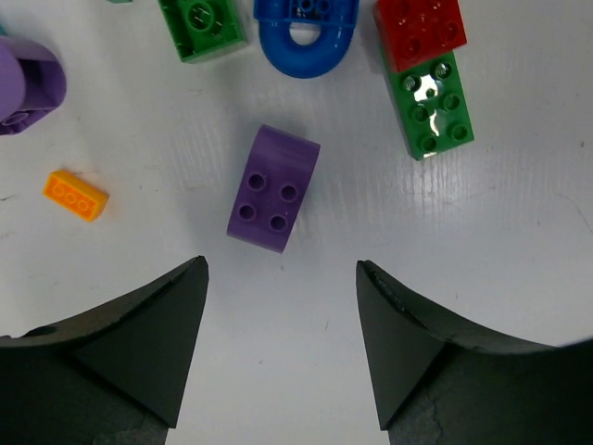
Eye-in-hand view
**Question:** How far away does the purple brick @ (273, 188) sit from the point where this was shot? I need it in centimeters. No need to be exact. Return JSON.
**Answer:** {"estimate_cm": 18}

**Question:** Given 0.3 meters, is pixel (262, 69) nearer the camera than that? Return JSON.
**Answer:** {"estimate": true}

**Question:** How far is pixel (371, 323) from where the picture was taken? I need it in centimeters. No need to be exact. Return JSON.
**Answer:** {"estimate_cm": 13}

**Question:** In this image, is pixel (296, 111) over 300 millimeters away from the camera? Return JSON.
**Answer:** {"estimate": false}

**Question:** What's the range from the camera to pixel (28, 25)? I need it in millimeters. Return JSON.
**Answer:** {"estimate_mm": 190}

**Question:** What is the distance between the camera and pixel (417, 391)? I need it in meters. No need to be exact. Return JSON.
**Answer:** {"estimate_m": 0.08}

